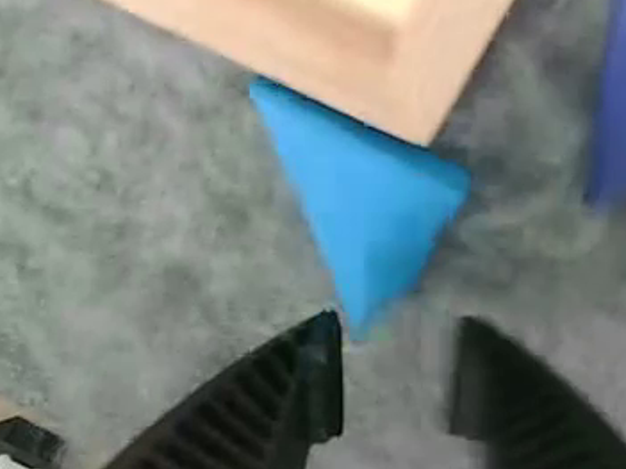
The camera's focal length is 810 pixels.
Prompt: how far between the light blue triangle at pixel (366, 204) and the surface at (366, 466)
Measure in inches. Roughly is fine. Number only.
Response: 3

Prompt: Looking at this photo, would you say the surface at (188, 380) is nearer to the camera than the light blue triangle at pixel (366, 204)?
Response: no

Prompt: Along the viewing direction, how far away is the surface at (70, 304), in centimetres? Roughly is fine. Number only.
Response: 16

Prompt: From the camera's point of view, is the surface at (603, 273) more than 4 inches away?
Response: yes

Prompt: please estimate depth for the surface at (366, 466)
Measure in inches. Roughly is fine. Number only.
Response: 7

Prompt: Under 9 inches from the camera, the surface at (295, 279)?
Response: yes

